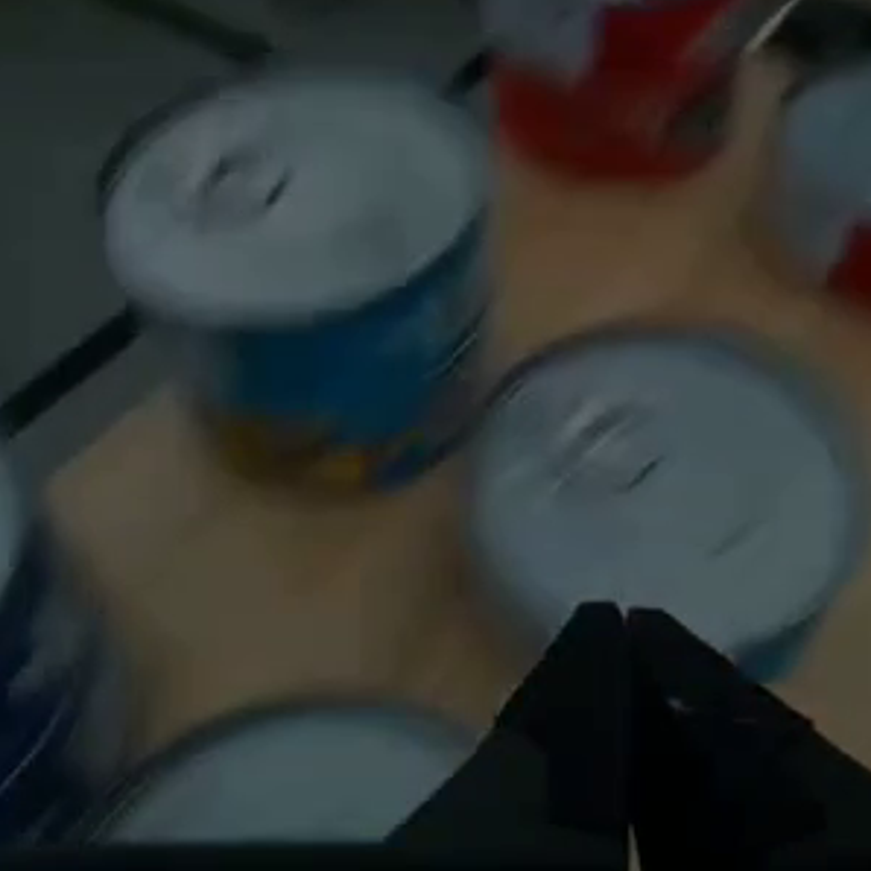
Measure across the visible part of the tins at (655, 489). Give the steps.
Actual span ~ 8.1 cm
Edges: (470, 454), (864, 529)
Apparent span = sqrt((864 - 470)**2 + (529 - 454)**2) = 401 px
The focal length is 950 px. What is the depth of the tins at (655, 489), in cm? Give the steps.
Depth = focal length * actual span / apparent span = 950 * 8.1 / 401 = 19.2 cm
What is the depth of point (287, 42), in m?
2.114
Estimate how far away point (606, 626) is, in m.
0.098
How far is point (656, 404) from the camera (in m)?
0.206
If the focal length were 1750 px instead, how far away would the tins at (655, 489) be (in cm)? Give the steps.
Depth = focal length * actual span / apparent span = 1750 * 8.1 / 401 = 35.3 cm
